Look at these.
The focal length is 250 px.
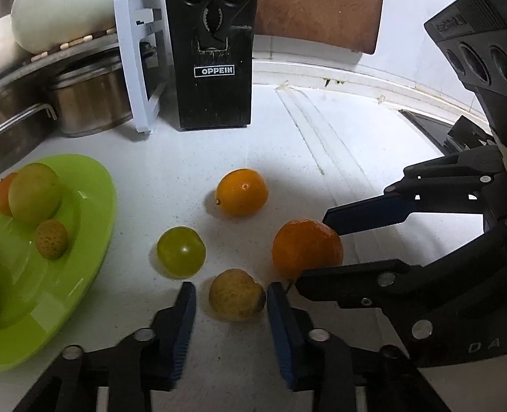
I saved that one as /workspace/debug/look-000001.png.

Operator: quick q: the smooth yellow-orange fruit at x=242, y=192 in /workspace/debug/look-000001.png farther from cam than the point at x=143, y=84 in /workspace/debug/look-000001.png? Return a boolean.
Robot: False
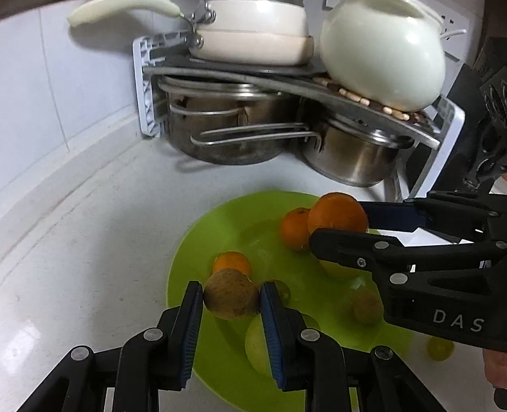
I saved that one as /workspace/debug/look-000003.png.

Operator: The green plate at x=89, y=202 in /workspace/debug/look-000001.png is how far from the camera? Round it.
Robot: 16 cm
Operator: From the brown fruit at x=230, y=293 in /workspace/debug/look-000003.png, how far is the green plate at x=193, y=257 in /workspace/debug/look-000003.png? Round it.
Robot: 10 cm
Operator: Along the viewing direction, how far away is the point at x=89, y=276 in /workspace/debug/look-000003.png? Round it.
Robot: 19 cm
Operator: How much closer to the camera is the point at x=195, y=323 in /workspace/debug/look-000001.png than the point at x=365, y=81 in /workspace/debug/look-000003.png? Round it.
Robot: 9 cm
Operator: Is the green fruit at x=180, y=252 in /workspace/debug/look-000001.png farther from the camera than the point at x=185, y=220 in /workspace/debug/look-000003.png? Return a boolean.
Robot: False
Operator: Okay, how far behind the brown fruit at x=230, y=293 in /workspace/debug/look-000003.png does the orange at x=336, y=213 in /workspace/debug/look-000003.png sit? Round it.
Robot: 3 cm
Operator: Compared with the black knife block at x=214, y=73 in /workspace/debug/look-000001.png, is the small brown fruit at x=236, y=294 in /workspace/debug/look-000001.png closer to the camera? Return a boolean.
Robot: True
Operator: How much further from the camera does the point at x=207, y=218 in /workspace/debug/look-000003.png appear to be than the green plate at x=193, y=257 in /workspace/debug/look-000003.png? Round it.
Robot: 3 cm
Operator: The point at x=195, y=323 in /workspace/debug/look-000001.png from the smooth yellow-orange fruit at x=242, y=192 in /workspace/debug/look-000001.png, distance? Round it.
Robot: 9 cm
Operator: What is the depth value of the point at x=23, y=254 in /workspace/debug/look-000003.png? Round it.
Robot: 18 cm
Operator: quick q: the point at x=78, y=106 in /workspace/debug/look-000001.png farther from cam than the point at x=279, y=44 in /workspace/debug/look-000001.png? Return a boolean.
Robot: False
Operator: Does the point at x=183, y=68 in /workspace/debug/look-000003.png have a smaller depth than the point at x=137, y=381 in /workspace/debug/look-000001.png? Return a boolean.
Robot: False
